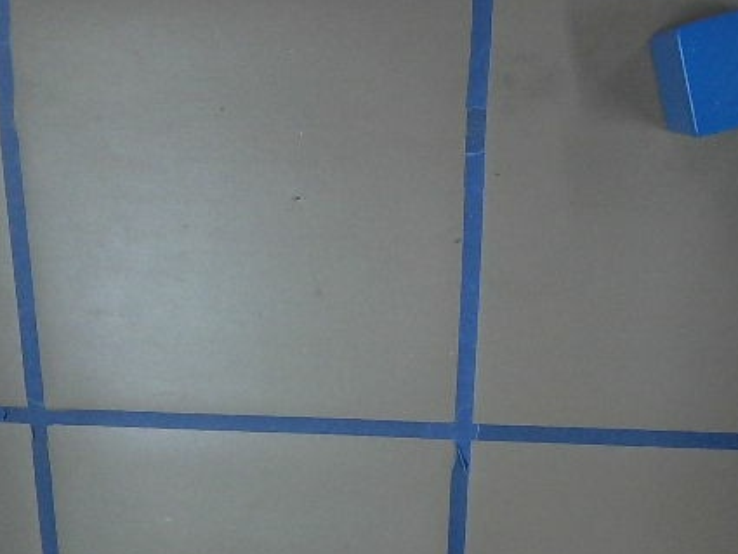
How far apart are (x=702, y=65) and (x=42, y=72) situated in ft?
1.07

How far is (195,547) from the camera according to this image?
1.588 ft

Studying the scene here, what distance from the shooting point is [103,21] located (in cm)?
42.1

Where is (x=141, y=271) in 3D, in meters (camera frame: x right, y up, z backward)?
(-0.124, 0.003, -0.449)

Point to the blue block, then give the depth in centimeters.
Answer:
(728, 66), 34.8 centimeters

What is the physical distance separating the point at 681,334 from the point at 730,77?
142 mm

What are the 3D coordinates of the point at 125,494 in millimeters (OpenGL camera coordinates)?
(-143, -128, -480)

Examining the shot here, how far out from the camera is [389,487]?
0.46 m

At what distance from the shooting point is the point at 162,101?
42.7 centimetres

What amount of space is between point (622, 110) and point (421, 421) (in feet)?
0.65

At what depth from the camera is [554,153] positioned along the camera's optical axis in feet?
1.36

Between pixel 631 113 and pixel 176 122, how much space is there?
0.23m

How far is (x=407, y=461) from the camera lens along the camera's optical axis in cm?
45.9

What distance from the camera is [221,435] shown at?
0.47 metres

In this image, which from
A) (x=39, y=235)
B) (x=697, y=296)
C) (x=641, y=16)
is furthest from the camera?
(x=39, y=235)

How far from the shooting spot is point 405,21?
40.6cm

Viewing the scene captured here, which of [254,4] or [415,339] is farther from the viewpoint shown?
[415,339]

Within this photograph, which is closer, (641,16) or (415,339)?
(641,16)
